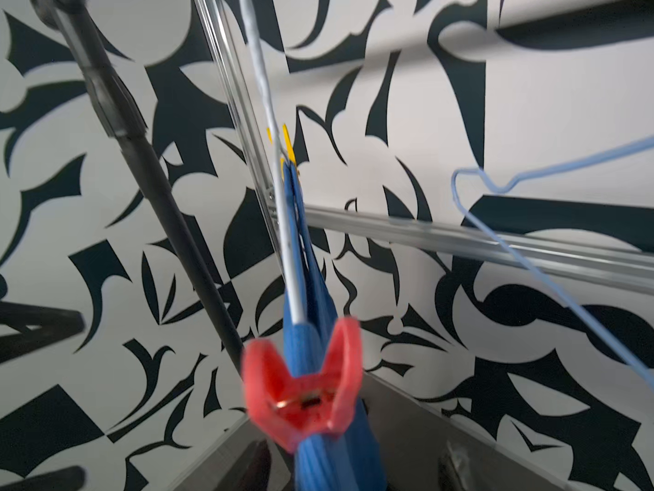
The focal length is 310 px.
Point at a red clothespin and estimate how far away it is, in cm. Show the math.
Location: (276, 406)
Edges: (246, 402), (362, 374)
Size in the image = sqrt((362 - 246)^2 + (402 - 374)^2) = 119 px
Actual size ≈ 2.8 cm
Distance from the camera = focal length * actual size / size in the image = 310 * 2.8 / 119 = 7.3 cm
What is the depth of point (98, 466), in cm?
58.3
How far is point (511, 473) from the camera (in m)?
0.555
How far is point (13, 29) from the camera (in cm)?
39.3
